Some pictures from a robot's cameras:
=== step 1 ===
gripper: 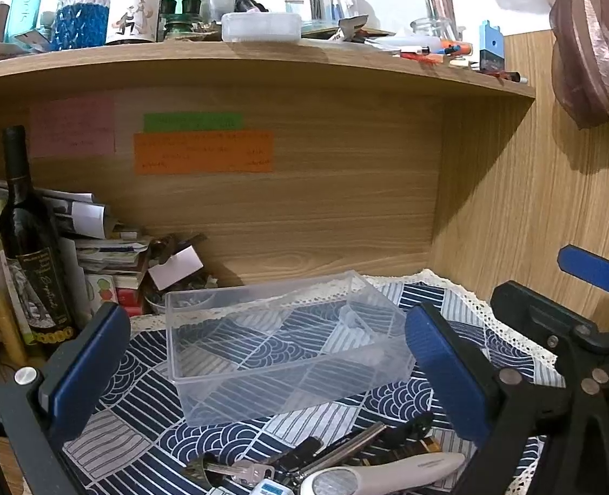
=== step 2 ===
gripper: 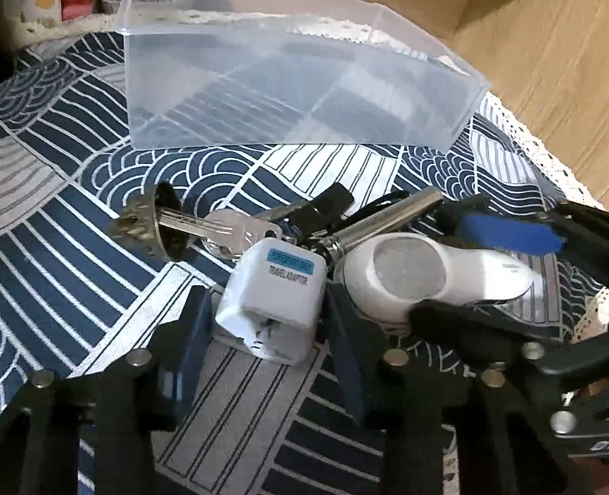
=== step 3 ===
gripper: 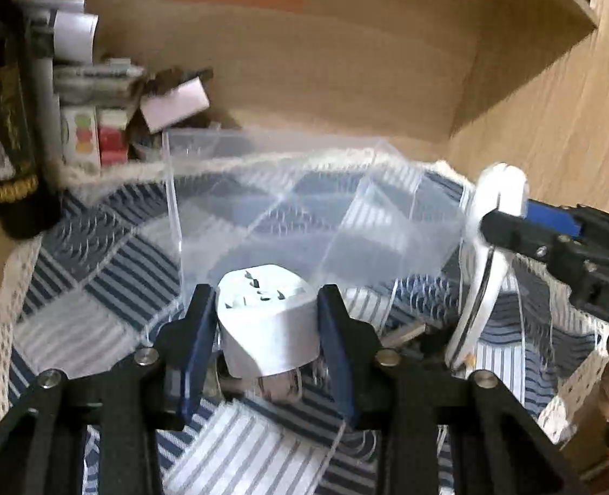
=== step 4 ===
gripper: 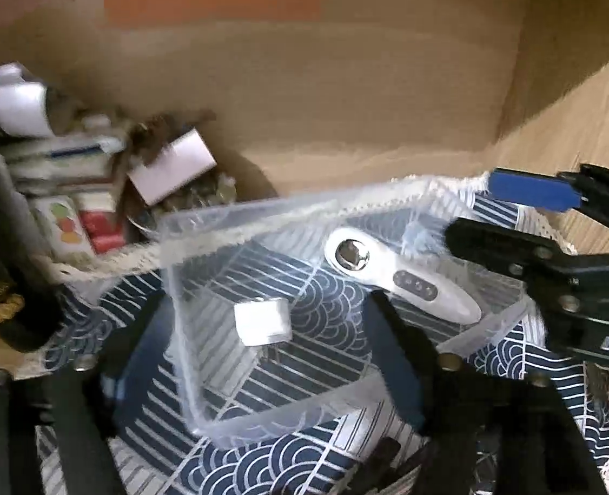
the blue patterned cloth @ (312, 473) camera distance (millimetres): 179
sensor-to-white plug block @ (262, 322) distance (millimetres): 218
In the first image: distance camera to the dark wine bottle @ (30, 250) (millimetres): 252
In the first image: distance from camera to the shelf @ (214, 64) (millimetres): 253
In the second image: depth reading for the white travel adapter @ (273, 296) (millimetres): 102
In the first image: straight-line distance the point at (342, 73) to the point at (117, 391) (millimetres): 423
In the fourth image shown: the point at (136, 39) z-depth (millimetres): 230
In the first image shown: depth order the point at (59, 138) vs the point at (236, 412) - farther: point at (59, 138)
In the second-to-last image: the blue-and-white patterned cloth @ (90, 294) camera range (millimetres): 214
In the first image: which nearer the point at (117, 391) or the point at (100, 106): point at (117, 391)
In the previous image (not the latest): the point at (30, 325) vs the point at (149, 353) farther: point at (30, 325)
